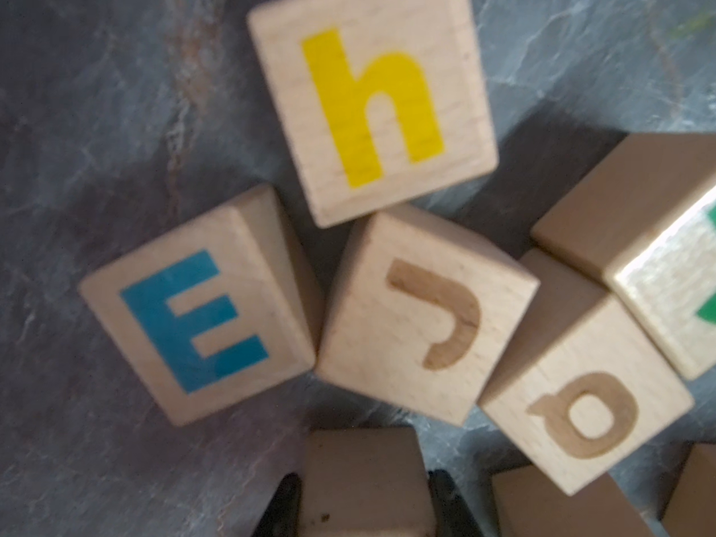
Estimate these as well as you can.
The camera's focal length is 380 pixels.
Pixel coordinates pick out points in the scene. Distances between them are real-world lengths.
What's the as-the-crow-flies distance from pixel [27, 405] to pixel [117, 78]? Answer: 82 millimetres
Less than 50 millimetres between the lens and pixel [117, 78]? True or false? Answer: false
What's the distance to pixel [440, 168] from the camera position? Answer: 57 millimetres
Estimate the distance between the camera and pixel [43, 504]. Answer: 112 millimetres
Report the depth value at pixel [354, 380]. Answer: 67 millimetres
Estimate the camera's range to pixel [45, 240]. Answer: 89 millimetres
